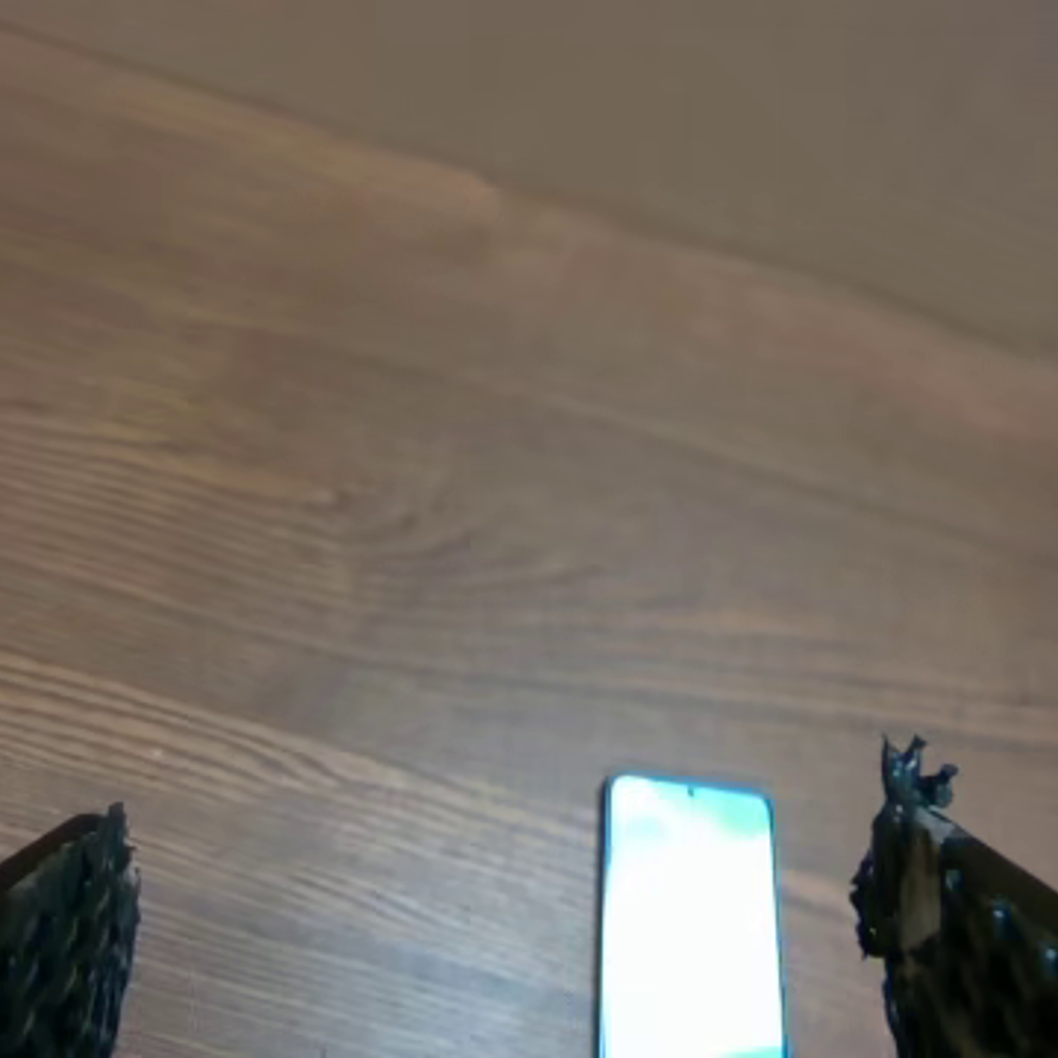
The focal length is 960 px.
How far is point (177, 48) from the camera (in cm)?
58.2
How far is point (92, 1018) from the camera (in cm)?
9.2
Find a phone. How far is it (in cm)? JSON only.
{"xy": [689, 833], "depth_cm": 40.9}
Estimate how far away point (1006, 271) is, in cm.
58.2
